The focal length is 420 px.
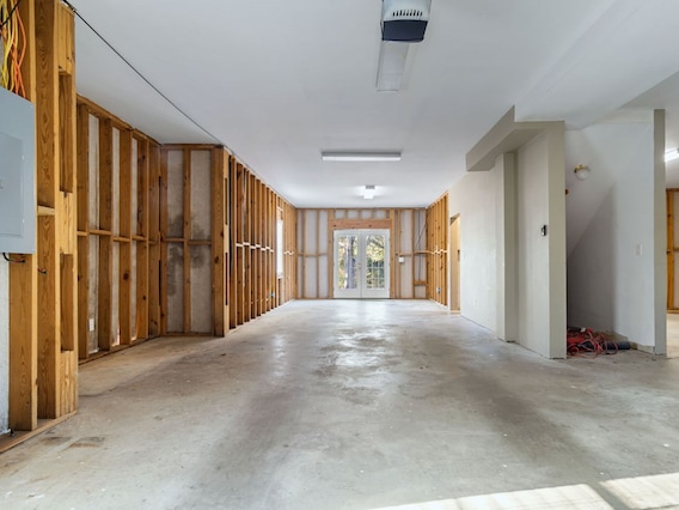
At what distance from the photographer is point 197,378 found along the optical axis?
13.3 ft

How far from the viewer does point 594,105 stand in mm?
4280

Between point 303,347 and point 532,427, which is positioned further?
point 303,347

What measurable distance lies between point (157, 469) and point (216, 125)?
14.4 feet

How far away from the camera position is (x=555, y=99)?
4.15 meters

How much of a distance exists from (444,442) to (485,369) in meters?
1.98

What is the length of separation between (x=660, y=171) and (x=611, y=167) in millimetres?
629

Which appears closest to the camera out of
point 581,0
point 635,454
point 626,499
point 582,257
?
point 626,499

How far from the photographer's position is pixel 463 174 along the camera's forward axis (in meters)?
8.31

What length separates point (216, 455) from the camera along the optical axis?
243cm

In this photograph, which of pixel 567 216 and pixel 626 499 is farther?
pixel 567 216

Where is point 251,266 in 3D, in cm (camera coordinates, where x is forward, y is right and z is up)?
(839, -175, -23)

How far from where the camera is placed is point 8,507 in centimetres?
195

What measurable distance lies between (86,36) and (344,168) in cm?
487

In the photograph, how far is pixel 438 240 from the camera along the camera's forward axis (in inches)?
450

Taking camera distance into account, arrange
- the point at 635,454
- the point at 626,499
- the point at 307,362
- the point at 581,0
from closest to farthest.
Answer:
the point at 626,499, the point at 635,454, the point at 581,0, the point at 307,362

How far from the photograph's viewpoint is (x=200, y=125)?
5.59 meters

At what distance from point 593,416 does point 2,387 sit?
393 centimetres

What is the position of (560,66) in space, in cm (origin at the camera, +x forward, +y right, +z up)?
(367, 198, 169)

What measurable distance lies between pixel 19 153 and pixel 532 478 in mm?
3426

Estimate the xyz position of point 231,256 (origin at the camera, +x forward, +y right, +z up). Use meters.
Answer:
(6.94, -1.78, -0.03)

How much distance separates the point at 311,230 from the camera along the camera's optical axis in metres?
13.4
